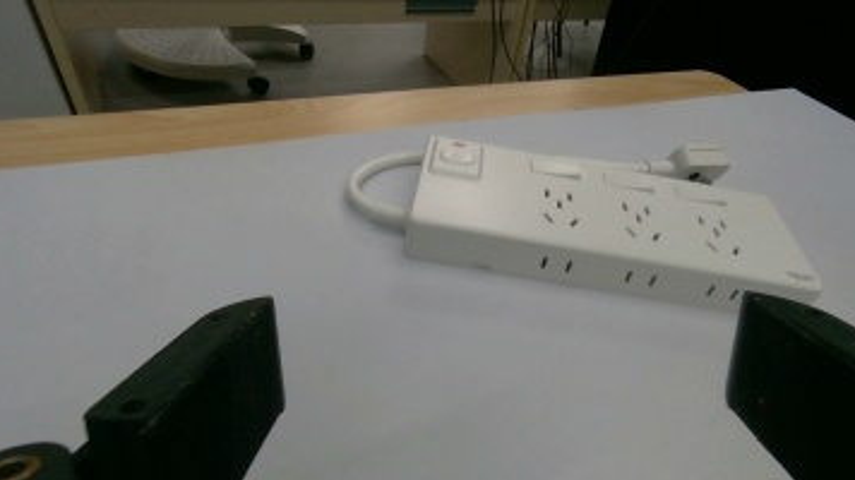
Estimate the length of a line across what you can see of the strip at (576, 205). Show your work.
True span ≈ 25.1 cm
Edge pixels: (356, 170), (795, 240)
Span in pixels = √((795 − 356)² + (240 − 170)²) = 445 px
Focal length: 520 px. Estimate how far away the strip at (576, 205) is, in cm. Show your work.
Distance = focal length × true span ÷ span in pixels = 520 × 25.1 ÷ 445 = 29.3 cm
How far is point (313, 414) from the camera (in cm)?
19.6
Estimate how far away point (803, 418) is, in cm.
7.9
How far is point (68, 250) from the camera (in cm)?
23.8
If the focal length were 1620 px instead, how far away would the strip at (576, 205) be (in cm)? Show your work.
Distance = focal length × true span ÷ span in pixels = 1620 × 25.1 ÷ 445 = 91.4 cm
